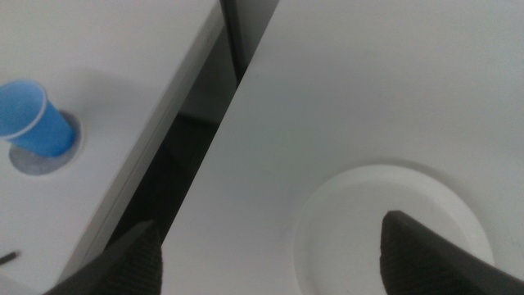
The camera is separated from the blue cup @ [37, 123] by 38.2 centimetres.
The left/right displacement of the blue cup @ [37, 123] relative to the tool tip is 23.4 centimetres left.
